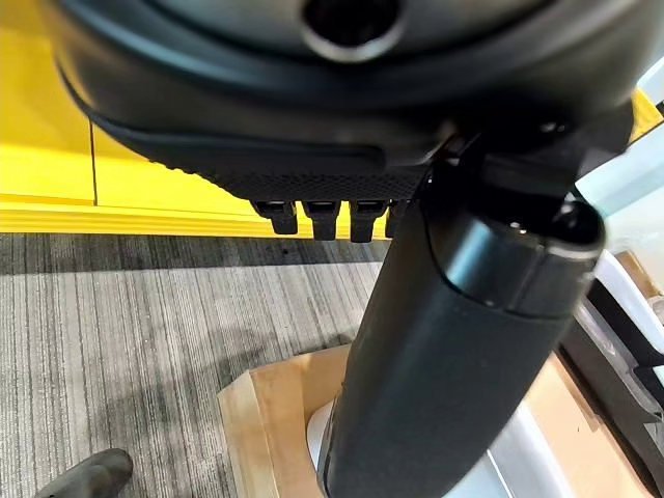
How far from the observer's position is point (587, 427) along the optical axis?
35.1 centimetres

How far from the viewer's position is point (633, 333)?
16.48 inches

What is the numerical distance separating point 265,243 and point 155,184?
0.336 meters

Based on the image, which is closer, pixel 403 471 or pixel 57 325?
pixel 403 471

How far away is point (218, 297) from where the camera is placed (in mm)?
649

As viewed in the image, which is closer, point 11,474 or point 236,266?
point 11,474

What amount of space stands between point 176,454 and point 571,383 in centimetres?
56.5

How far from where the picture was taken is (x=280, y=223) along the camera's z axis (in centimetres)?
13.0

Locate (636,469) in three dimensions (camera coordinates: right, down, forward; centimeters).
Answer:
(33.8, 24.3, 35.5)

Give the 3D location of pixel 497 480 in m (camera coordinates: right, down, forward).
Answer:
(0.093, 0.135, 0.192)

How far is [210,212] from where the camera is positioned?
47.0cm

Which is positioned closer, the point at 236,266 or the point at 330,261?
the point at 236,266

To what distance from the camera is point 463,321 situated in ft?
0.244

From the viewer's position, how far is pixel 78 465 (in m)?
0.424

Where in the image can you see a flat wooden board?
(275, 410)

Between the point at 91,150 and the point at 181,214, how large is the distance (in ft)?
0.460

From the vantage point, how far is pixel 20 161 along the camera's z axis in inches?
14.57

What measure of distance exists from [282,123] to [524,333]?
69mm
